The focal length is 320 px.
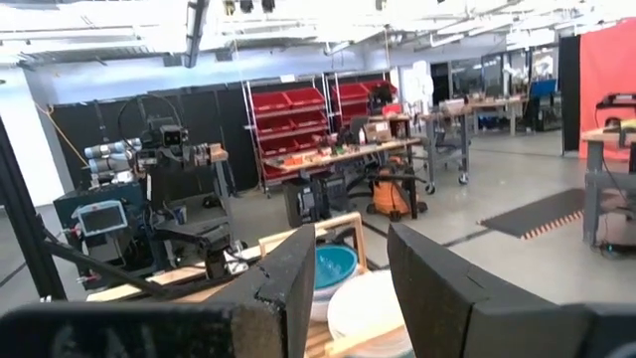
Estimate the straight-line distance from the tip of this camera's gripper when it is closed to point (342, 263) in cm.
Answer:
58.7

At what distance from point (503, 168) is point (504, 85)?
2238mm

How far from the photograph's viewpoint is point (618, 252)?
7.068ft

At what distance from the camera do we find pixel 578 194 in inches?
124.06

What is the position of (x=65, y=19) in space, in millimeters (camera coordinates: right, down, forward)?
(-3010, -1904, 3748)

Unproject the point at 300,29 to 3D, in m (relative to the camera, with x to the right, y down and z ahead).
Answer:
(-0.303, -2.388, 5.043)

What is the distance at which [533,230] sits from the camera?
2.623m

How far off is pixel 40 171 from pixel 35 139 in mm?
457

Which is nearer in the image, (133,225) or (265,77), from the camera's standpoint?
(133,225)

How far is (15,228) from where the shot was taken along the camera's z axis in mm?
657

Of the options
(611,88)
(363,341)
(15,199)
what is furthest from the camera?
(611,88)

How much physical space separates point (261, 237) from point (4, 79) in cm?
441.6

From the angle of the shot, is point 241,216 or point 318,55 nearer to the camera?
point 241,216

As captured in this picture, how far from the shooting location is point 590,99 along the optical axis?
4024mm

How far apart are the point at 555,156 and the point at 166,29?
5680 mm

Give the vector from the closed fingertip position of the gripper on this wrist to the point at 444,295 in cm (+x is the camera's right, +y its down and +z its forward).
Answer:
(1.6, 0.6, -4.2)

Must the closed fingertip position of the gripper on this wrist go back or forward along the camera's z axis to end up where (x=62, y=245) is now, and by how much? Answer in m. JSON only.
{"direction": "forward", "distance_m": 0.618}

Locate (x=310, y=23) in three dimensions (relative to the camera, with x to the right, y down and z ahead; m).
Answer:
(-0.141, -2.403, 4.880)

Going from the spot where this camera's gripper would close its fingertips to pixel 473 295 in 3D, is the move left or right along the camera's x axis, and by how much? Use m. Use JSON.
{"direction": "right", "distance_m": 0.018}

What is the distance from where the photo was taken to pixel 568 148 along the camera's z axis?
179.71 inches

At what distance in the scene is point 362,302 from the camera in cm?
52.5

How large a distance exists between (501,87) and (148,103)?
18.950 feet

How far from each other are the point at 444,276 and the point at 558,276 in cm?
250.5

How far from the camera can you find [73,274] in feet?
10.034

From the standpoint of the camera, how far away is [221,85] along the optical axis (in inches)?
191.28

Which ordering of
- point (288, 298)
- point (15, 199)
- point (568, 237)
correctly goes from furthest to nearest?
1. point (568, 237)
2. point (15, 199)
3. point (288, 298)
